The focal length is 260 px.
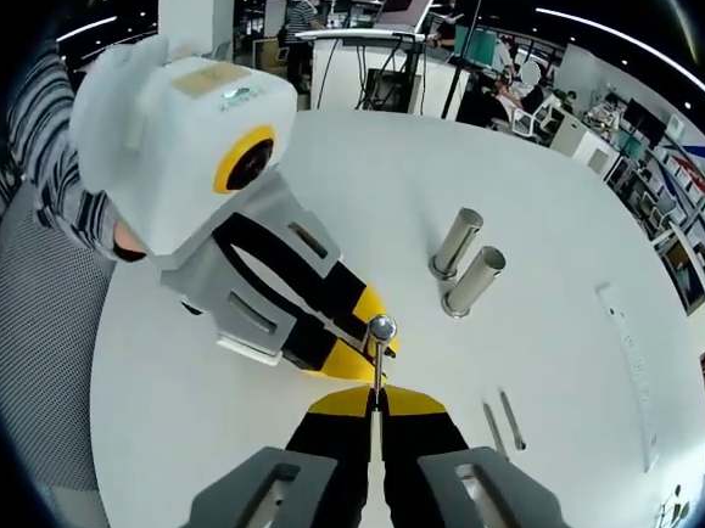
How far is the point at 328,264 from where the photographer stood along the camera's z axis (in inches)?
5.46

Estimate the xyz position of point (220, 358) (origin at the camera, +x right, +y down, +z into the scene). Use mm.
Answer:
(-92, 64, 154)

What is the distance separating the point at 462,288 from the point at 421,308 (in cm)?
3.6

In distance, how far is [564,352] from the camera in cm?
17.3

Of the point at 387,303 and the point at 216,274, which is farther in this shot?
the point at 387,303

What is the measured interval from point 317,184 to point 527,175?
1.244 ft

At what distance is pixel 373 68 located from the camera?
150.5 centimetres

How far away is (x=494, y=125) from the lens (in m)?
1.80

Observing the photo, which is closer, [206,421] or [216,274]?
[216,274]

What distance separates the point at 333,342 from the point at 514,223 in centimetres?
27.6

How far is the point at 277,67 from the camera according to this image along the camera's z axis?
345.6 cm

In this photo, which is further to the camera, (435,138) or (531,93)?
(531,93)

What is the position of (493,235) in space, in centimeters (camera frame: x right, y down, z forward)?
(15.6, -3.3, 25.6)

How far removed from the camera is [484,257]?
0.15 meters

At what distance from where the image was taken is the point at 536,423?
0.441 ft

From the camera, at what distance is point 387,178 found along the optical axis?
296mm

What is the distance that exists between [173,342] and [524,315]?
0.30 meters
